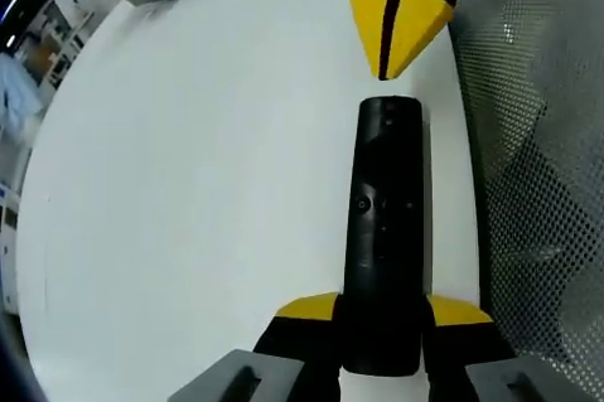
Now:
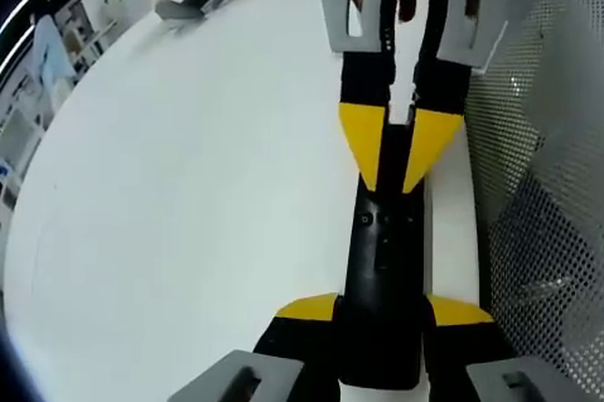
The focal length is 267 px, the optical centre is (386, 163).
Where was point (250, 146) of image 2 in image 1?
[234, 133]
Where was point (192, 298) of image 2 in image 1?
[198, 301]
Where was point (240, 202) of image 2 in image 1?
[230, 196]
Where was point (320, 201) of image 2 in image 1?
[313, 188]
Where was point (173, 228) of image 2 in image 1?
[169, 231]
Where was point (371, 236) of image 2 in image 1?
[368, 223]
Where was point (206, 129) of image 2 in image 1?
[188, 118]
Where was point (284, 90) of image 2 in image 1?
[265, 65]
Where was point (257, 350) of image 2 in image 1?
on the gripper
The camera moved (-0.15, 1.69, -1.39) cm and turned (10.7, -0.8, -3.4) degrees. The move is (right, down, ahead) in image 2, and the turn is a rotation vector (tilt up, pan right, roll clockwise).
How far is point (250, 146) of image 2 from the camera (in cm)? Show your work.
In image 1: (234, 133)
Lens distortion: too large to triangulate
Depth ≈ 18.8 cm
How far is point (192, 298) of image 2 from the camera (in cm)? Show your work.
In image 1: (198, 301)
Lens distortion: too large to triangulate
Depth ≈ 12.0 cm
